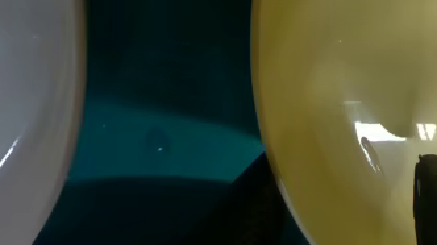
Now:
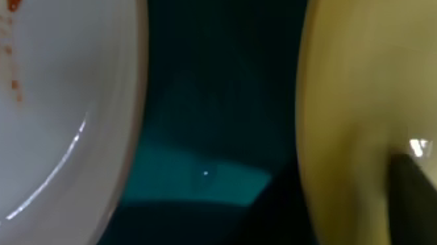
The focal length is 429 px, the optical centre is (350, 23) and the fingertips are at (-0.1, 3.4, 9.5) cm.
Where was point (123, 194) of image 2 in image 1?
[70, 172]
